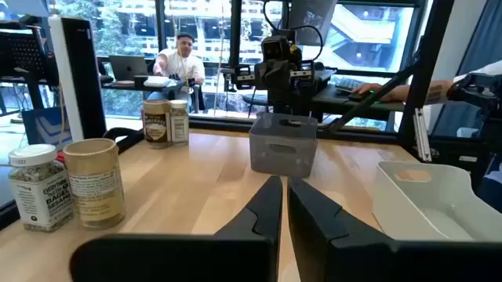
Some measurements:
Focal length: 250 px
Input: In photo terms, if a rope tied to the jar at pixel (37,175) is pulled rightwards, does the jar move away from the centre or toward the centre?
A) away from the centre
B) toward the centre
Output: B
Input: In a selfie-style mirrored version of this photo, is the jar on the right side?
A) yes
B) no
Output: A
